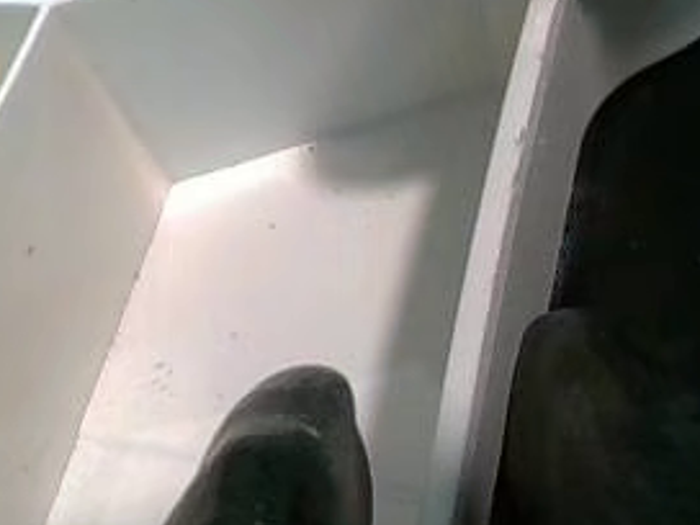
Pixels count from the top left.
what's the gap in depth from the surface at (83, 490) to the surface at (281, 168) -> ~23 millimetres
